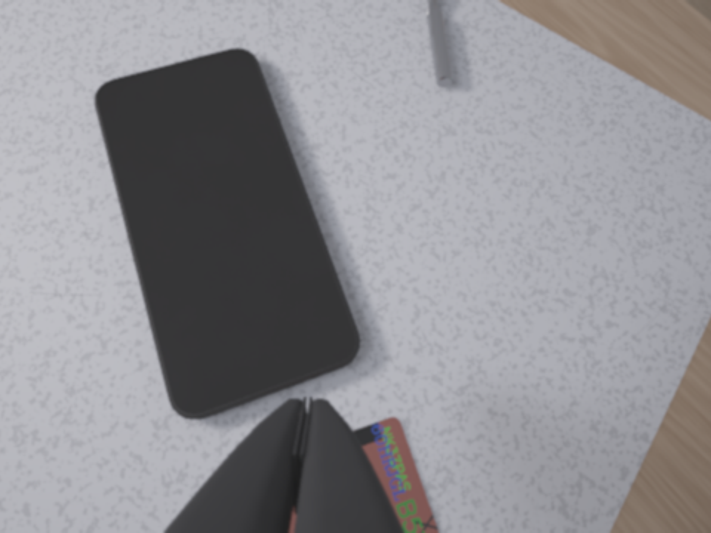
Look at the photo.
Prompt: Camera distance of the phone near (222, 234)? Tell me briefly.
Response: The camera is 19.9cm from the phone near (222, 234).

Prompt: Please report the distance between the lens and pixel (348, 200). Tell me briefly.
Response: Its depth is about 21.6cm.

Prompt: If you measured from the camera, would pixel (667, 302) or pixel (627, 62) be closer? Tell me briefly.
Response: Pixel (667, 302) is nearer the lens.

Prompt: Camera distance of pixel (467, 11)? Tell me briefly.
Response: 25.0cm.

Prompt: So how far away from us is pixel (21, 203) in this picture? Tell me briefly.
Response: The depth is 20.7cm.

